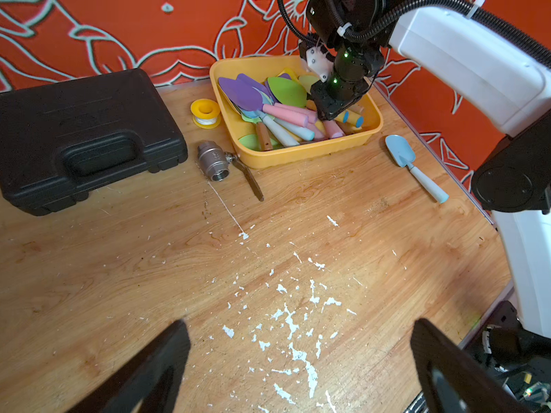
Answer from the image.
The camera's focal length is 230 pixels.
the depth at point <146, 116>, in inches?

About 16.4 inches.

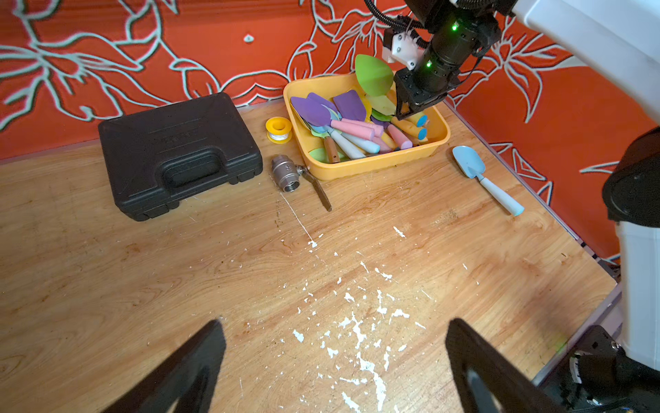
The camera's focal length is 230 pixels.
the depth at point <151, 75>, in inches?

About 17.8 inches.

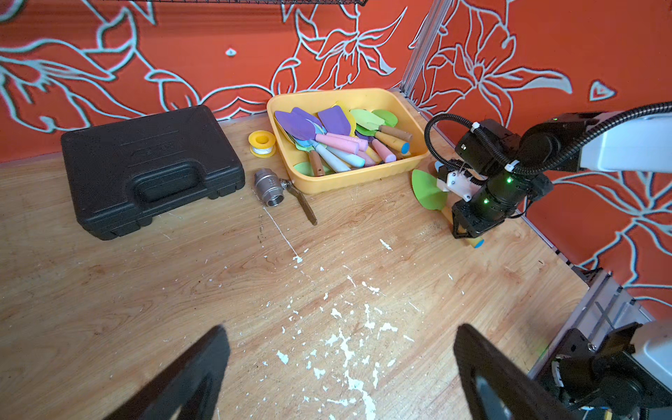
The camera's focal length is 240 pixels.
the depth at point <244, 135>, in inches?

About 21.8 inches.

